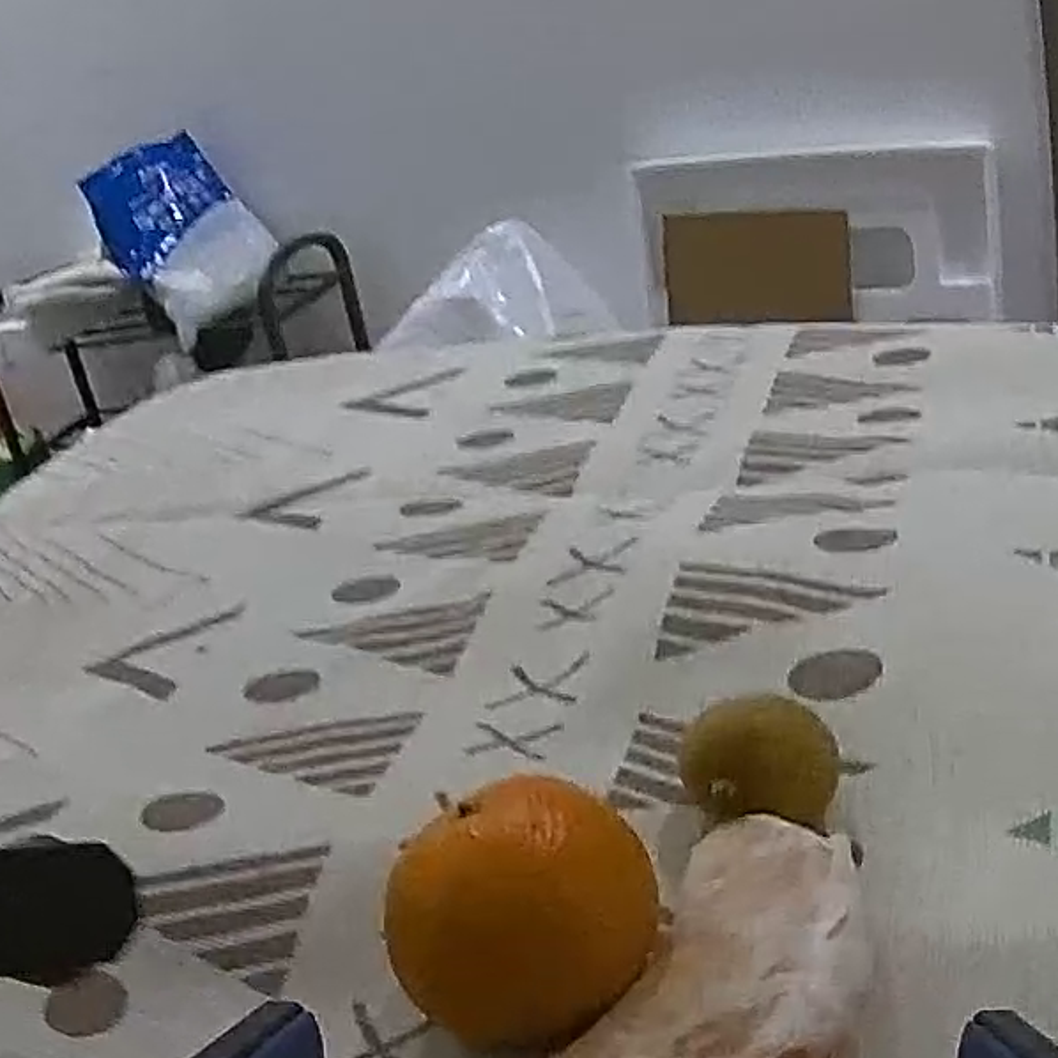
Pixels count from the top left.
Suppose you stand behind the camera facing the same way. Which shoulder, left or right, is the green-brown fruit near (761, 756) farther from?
Left.
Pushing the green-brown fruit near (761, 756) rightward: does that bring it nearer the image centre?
No.
